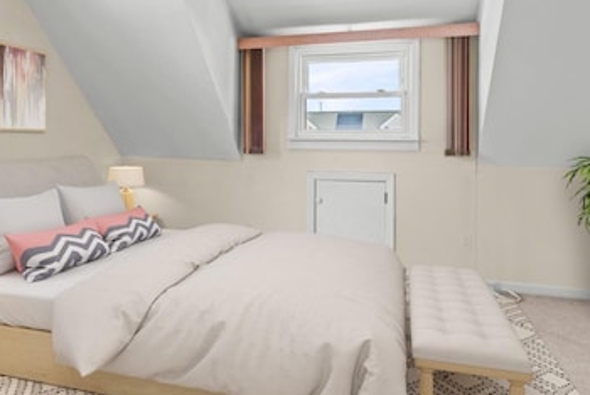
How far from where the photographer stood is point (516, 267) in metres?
4.71

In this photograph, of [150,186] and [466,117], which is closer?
[466,117]

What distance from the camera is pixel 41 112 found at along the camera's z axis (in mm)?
4174

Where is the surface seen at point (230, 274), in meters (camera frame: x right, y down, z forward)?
(-0.33, 0.37, 2.76)

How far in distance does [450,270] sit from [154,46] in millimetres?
2707

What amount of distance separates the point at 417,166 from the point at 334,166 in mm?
706

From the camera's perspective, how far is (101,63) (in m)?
4.42

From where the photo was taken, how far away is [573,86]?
12.9 ft

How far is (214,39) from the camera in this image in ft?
14.3

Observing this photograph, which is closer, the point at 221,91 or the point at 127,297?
the point at 127,297

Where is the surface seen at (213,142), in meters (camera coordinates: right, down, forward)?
(-0.77, -0.51, 5.05)

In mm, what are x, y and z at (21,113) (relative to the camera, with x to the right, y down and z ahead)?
(-2078, -628, 3942)

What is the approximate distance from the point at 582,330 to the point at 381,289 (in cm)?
187

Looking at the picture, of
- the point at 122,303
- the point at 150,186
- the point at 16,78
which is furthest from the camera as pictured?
the point at 150,186

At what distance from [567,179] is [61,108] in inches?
162

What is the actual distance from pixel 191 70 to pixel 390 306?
2.64m

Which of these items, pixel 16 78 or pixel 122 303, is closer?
pixel 122 303

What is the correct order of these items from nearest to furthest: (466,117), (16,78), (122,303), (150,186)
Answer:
(122,303)
(16,78)
(466,117)
(150,186)

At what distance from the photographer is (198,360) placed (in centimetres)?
239

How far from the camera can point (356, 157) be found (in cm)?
493

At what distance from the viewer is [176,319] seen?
241 centimetres

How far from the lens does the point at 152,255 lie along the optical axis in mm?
2899

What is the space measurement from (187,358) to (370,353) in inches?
30.3
